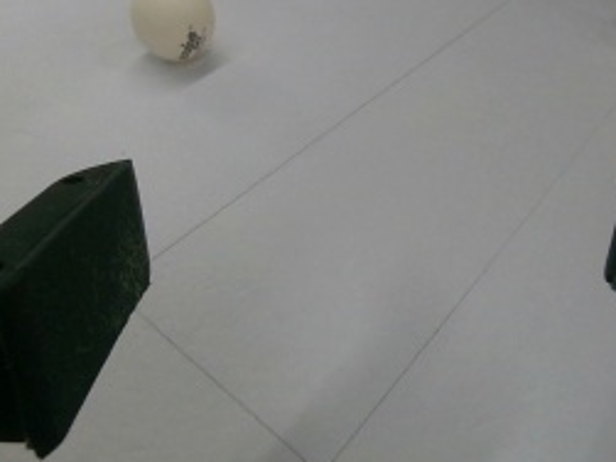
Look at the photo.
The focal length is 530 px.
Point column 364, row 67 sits 269 mm from the camera.
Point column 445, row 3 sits 320 mm from the camera.
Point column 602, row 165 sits 219 mm from the camera.
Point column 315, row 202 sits 204 mm from the camera.
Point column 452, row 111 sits 245 mm from the camera.
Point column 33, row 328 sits 68 mm from the camera.
